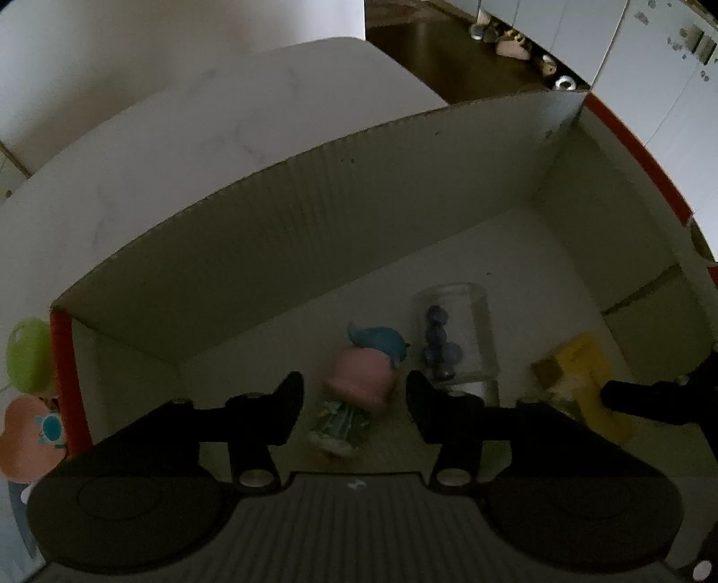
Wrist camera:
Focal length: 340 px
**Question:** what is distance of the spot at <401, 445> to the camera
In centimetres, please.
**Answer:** Estimated at 17 cm.

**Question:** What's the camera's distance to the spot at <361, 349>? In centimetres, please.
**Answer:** I'd say 16 cm.

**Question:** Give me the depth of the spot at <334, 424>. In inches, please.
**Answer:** 6 in.

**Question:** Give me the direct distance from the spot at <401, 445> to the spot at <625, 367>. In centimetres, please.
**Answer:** It's about 16 cm.

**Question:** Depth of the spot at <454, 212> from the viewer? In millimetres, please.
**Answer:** Estimated at 185 mm.

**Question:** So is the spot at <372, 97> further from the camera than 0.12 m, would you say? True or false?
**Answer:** true

